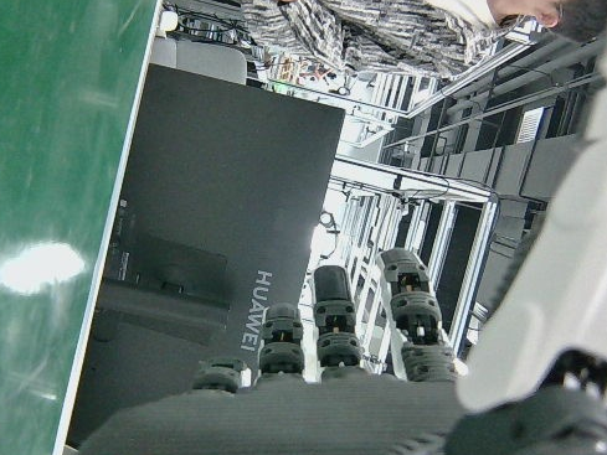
Pixel [596, 347]: less than 0.09 metres from camera? True or false? -> true
What's the depth of pixel [417, 422] in this frame? -> approx. 0.087 metres
From where this photo was taken, how far away is pixel [238, 412]? -> approx. 0.089 metres
Estimate depth: pixel [121, 430]. -> approx. 0.086 metres
